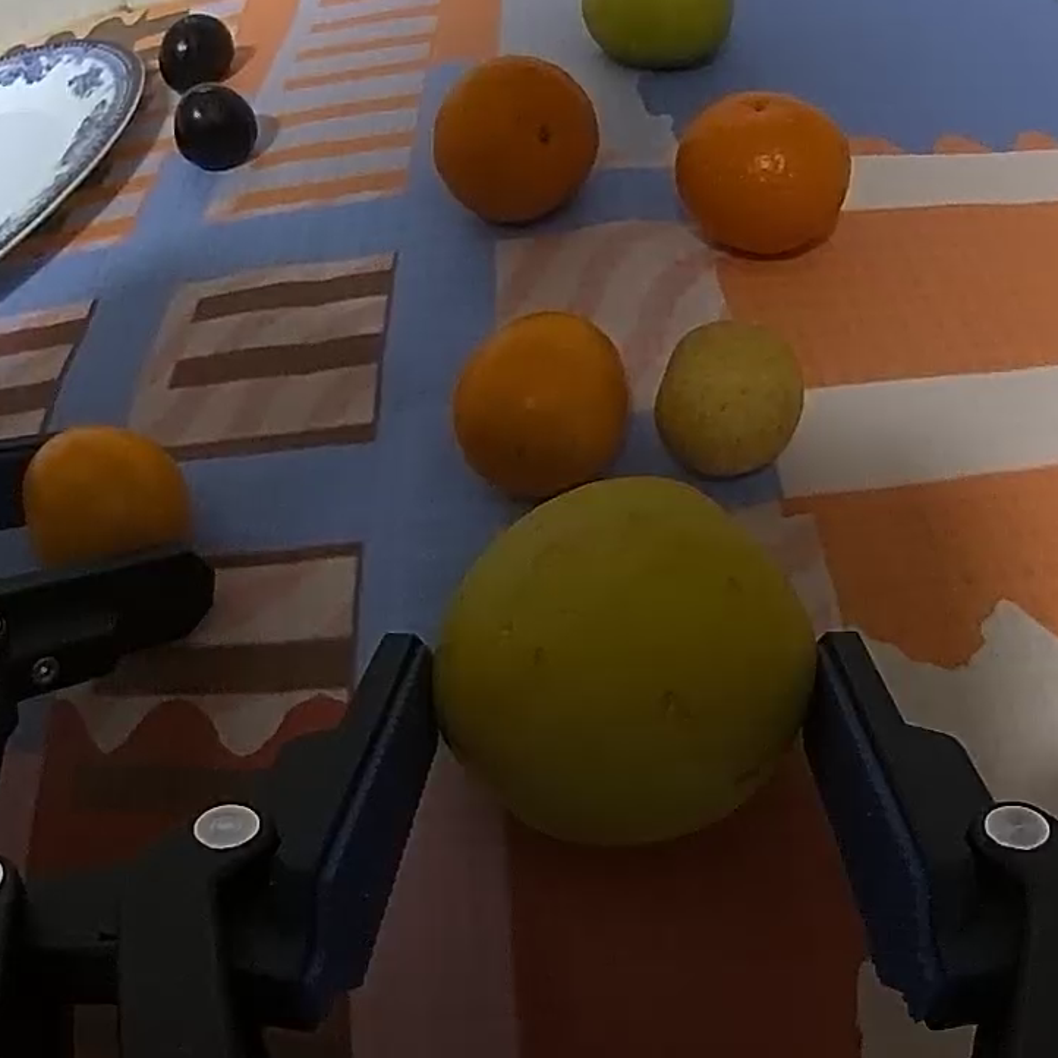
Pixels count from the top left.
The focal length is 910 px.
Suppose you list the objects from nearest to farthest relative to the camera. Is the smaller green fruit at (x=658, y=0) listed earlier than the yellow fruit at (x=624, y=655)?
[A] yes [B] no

B

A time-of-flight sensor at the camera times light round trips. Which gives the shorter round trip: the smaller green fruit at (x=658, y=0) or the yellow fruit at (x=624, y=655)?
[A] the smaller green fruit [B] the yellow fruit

B

